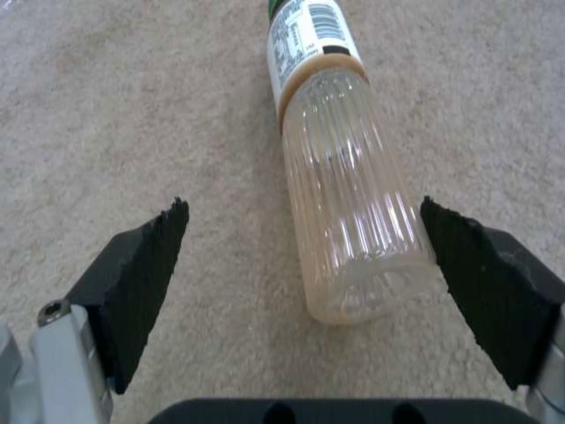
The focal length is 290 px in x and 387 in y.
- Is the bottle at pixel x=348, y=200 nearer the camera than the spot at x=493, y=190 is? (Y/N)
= Y
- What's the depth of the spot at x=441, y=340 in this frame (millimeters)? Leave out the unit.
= 129
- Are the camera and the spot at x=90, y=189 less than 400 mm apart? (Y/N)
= Y
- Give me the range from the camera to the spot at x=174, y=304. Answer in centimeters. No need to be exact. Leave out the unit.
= 15
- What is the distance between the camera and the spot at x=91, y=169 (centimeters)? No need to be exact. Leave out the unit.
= 20
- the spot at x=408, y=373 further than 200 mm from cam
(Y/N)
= N
